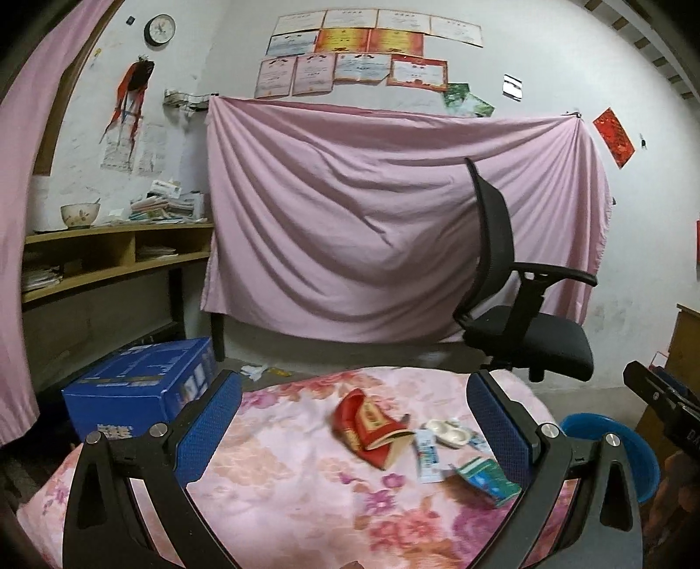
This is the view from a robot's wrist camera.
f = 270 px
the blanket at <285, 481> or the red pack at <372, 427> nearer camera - the blanket
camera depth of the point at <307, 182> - 102.6 centimeters
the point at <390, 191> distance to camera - 100.6 centimeters
